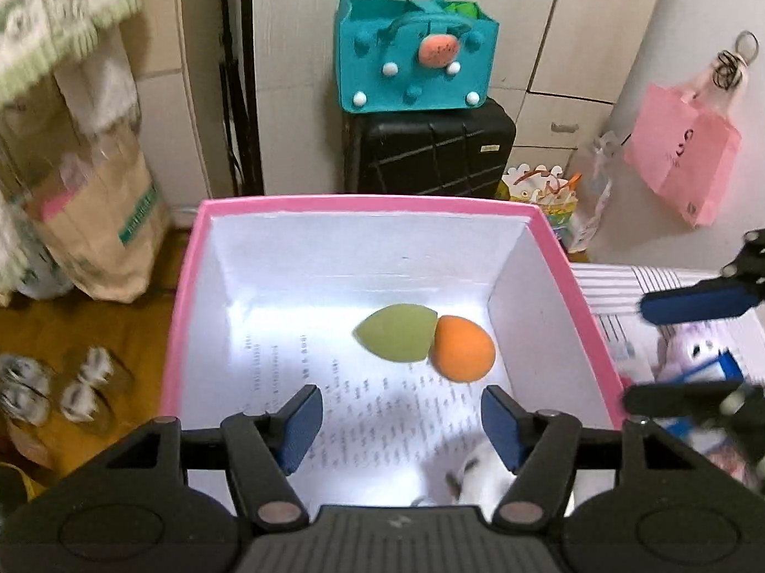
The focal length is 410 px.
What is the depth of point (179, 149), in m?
0.93
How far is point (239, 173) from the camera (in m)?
1.17
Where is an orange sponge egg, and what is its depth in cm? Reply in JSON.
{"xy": [464, 353], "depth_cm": 26.1}
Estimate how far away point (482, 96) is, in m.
0.73
